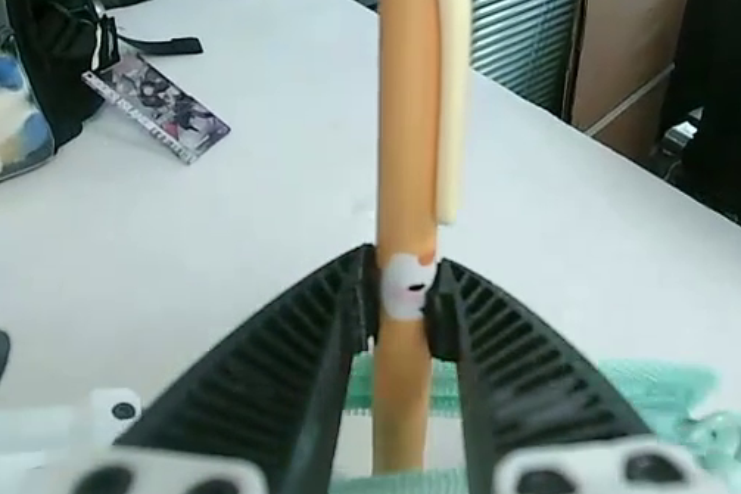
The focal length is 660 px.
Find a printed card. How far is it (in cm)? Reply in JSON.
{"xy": [156, 111], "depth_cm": 50.3}
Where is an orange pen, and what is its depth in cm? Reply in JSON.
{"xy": [407, 74], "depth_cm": 11.4}
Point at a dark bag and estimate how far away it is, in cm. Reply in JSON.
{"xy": [24, 30], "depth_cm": 42.3}
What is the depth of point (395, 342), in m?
0.130
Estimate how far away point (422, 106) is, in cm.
11.6
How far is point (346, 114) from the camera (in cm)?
55.2
